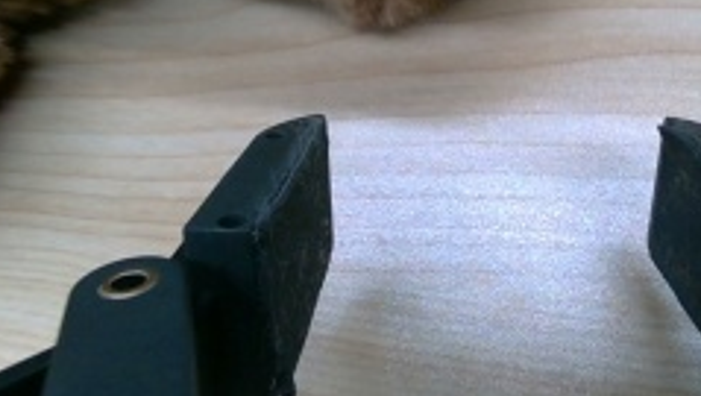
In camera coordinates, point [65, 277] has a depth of 0.135 m.
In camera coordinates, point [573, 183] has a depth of 0.121 m.
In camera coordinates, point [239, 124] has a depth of 0.143 m.
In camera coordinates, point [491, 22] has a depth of 0.143 m.
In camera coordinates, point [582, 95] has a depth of 0.130 m.
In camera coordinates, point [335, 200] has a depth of 0.131 m.
